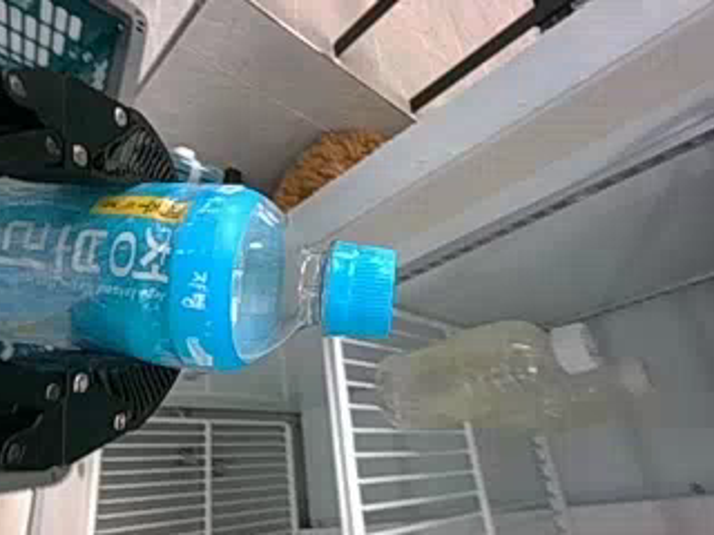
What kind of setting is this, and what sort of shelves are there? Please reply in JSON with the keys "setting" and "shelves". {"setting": "open fridge-like compartment", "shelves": "white wire racks"}
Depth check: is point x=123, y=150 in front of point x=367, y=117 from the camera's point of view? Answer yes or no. yes
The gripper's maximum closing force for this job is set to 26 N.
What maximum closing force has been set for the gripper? The maximum closing force is set to 26 N.
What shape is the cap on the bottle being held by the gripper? The cap is a short cylinder with ridged sides.
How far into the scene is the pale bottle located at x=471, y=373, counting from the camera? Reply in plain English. The distance between the lens and the pale bottle located at x=471, y=373 is 0.327 meters.
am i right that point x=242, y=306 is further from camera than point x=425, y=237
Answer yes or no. no
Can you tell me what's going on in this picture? A black gripper holds a clear bottle with a blue label and blue cap in front of an open fridge-like compartment with white wire shelves, where a pale, yellowish bottle with a white cap is lying.
